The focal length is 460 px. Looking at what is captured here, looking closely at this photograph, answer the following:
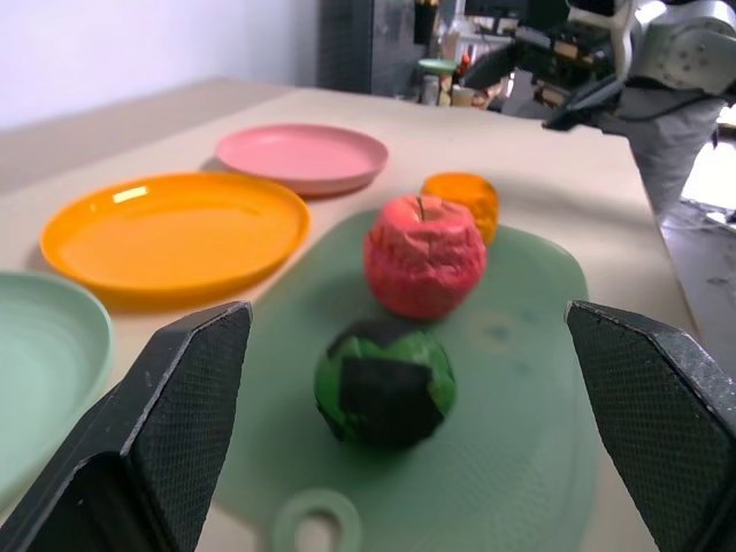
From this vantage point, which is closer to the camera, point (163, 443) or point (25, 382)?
point (163, 443)

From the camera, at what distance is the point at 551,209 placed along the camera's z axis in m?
0.449

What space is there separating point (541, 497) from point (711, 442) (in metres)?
0.152

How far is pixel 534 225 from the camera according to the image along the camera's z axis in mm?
417

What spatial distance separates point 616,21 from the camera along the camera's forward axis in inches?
12.54

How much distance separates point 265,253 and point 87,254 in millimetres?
130

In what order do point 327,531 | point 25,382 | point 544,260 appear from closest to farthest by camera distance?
point 327,531 → point 25,382 → point 544,260

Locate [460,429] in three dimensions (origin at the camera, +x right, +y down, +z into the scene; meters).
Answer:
(0.045, 0.074, 0.219)

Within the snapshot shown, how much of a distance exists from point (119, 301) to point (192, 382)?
25.9 cm

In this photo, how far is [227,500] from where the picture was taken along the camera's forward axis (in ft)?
0.603

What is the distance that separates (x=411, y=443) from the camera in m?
0.194

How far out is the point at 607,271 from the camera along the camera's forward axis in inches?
13.99

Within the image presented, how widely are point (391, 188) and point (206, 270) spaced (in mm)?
229

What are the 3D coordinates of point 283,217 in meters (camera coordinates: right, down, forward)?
(-0.074, -0.053, 0.399)

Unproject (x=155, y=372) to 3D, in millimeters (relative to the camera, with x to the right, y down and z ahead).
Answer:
(-31, 14, 66)

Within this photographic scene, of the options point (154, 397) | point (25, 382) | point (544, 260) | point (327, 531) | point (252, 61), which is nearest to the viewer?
point (154, 397)

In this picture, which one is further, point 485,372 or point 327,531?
point 485,372

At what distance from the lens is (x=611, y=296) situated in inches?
12.88

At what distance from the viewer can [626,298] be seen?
0.325 m

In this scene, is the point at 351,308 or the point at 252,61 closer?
the point at 351,308

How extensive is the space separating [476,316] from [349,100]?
667 mm

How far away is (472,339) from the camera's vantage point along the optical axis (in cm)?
27.7

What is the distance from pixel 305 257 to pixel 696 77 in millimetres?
362
